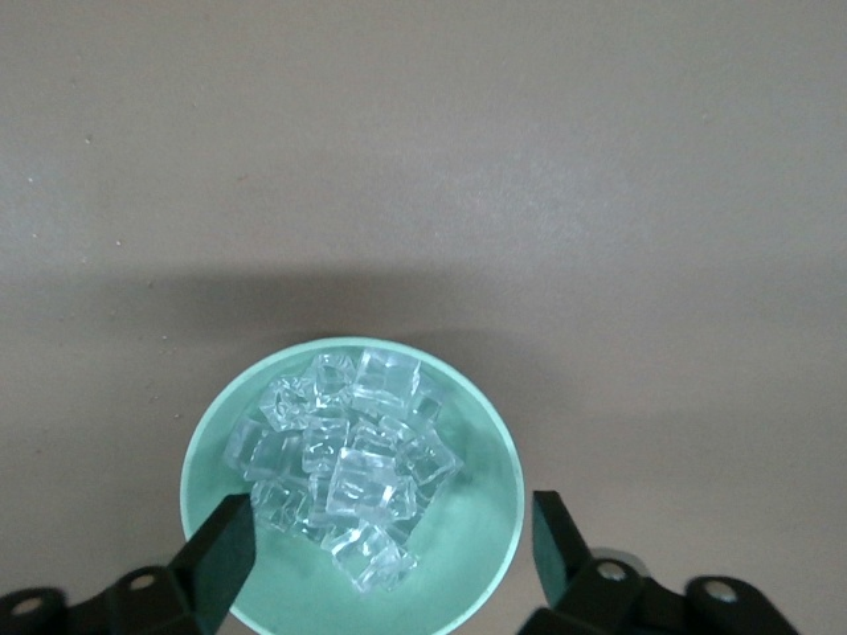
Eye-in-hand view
Question: From the wrist camera's view, toward which side should the pale green bowl at (295, 594) be moved to get in line with the gripper?
(A) left (B) right
Answer: (B) right

Question: Is the straight-line distance between the gripper's fingertips and the ice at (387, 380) at most 4.6 centimeters?
(A) Yes (B) No
Answer: (B) No

Question: As seen in this image, should the gripper go down or up to get clear of the pale green bowl at (295, 594)?
(A) up (B) down
Answer: (A) up

